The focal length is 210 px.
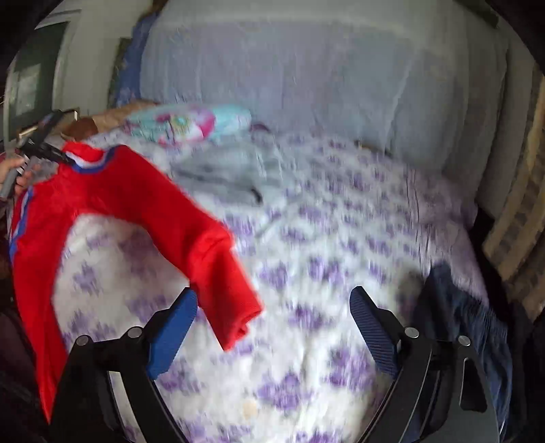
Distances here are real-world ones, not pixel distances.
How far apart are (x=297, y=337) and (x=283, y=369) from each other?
0.044 m

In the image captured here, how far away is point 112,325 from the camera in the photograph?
16.1cm

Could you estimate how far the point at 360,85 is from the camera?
561 mm

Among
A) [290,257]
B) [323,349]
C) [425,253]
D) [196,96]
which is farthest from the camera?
[196,96]

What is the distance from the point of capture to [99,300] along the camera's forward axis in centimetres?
17.5

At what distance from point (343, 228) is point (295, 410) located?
1.170 feet

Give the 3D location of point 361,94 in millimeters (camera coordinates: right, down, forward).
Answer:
(308, -487, 574)

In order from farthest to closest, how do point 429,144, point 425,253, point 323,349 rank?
point 429,144, point 425,253, point 323,349

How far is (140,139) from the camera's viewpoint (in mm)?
597

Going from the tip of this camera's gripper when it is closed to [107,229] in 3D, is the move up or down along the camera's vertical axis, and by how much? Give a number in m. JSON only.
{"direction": "up", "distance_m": 0.041}

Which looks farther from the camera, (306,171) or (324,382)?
(306,171)

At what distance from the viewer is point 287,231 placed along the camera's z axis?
14.75 inches

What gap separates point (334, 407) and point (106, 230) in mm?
396

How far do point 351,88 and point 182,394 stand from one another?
878mm

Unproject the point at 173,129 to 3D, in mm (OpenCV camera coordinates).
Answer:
(-321, -328, 556)

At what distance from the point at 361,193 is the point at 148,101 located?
116.2 cm

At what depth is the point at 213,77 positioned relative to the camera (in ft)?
2.605

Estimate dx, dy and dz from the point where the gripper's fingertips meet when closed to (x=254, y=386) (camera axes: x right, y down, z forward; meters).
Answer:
(-0.020, 0.110, 0.030)

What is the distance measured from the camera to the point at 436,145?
20.86 inches

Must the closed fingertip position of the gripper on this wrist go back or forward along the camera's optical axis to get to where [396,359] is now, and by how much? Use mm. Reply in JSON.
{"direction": "back", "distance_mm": 71}

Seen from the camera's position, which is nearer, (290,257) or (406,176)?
(290,257)

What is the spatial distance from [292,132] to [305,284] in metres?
0.666

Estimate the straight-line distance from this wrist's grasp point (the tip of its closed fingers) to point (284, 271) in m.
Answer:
0.169

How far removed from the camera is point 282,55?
0.640 m

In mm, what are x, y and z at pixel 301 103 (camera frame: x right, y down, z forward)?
(111, -511, 716)

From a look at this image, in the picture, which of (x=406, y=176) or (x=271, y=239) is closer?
(x=271, y=239)

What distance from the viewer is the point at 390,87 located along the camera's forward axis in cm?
51.0
